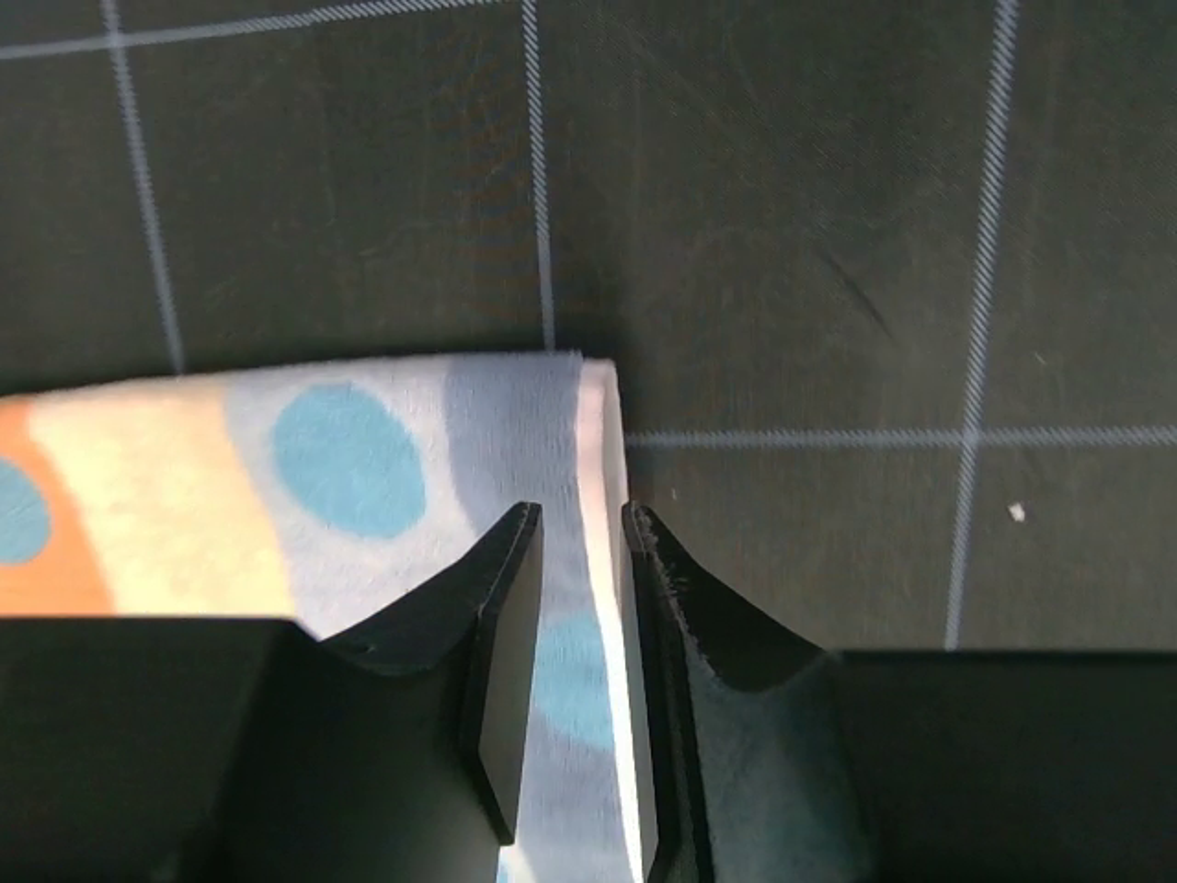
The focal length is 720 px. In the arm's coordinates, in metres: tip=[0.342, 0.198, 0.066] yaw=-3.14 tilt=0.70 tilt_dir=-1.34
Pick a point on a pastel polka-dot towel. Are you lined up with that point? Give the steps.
Pastel polka-dot towel: pixel (308, 492)
Going straight down, the gripper lands at: (600, 492)
Offset right in the image ≈ -0.082 m
Offset up in the image ≈ -0.007 m
Image right, in the arm's axes = (cos(yaw), sin(yaw)) = (cos(-3.14), sin(-3.14)) = (-1.000, -0.002)
Image up, in the arm's axes = (-sin(yaw), cos(yaw)) = (0.002, -1.000)
Move = offset right × image right + offset up × image up = -0.082 × (-1.000, -0.002) + (-0.007) × (0.002, -1.000) = (0.082, 0.007) m
Target = tip + move = (0.342, 0.198) + (0.082, 0.007) = (0.424, 0.205) m
Length of the move = √(0.082² + 0.007²) = 0.082 m
Lined up (within 0.02 m)? 0.082 ≥ 0.02, so no
